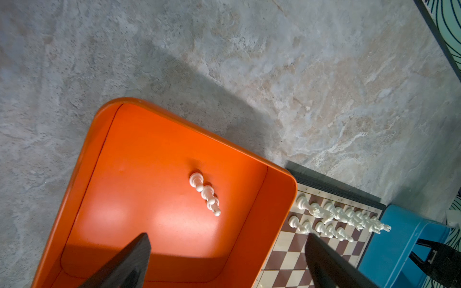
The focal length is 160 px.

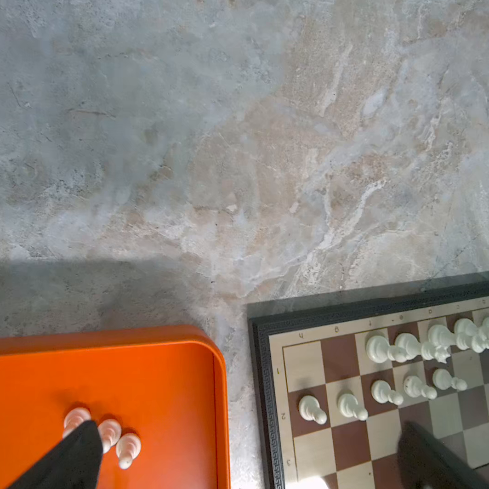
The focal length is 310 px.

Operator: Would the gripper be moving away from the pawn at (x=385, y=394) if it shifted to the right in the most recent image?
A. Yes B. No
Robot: B. No
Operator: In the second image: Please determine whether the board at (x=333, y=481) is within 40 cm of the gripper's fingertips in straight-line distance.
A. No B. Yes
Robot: B. Yes
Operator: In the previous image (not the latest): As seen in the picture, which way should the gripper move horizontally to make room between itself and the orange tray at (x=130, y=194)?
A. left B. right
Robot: B. right
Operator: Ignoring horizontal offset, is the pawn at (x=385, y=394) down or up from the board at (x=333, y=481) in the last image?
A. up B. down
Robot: A. up
